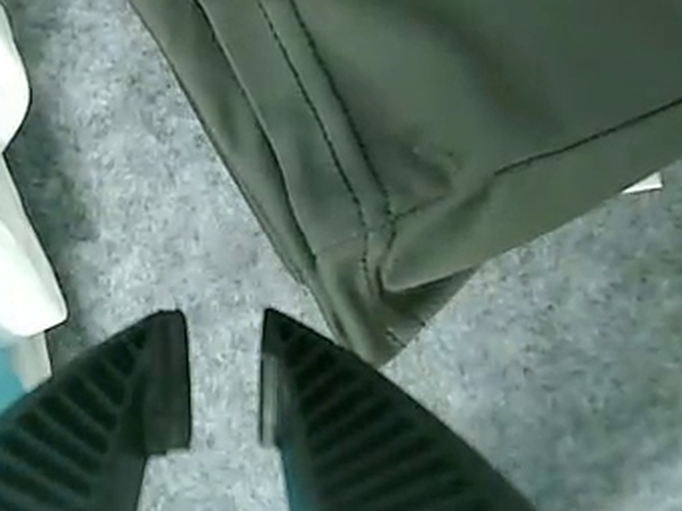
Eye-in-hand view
Query: Compute the depth of point (17, 265) in camera coordinates. Use m.
Result: 0.182 m
Query: In this picture, how far from the camera is point (205, 209), in m?
Result: 0.215 m
Query: Looking at this photo, what's the depth of point (67, 421), in m?
Result: 0.104 m
Query: How far do you reckon point (654, 289) is from point (17, 265), in m?
Result: 0.153 m
Query: What's the camera depth reading for point (654, 289), in m?
Result: 0.235 m
Query: How far from point (307, 249) is point (472, 71), in m?
Result: 0.057 m
